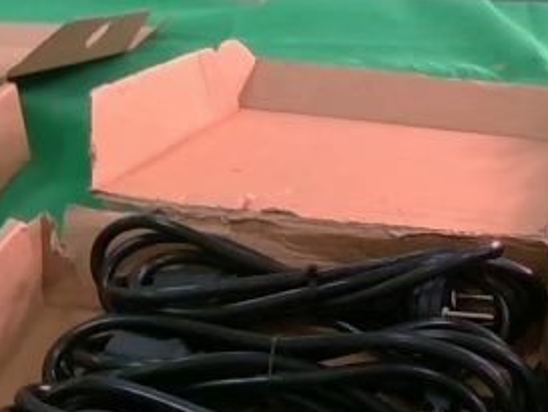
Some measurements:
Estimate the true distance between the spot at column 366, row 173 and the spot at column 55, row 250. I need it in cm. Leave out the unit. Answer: 16.5
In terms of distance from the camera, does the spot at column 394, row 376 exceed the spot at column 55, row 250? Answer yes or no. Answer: no
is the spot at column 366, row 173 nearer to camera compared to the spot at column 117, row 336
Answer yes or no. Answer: no
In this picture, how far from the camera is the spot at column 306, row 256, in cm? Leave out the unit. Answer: 35.7
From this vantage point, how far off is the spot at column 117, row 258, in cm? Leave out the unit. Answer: 37.4
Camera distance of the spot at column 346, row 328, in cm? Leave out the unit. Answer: 31.8
